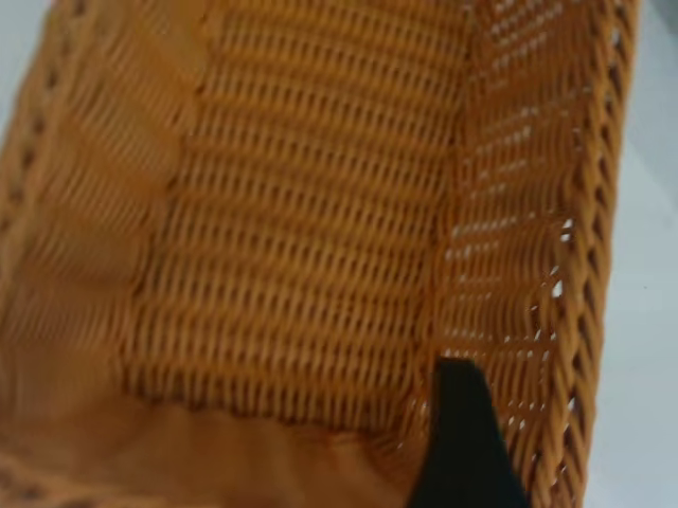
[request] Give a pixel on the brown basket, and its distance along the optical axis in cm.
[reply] [298, 212], 32 centimetres
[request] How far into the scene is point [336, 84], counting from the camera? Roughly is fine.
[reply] 33 centimetres
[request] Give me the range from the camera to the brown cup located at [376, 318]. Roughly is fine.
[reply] This photo doesn't show any brown cup.
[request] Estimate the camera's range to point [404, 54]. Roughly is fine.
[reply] 35 centimetres
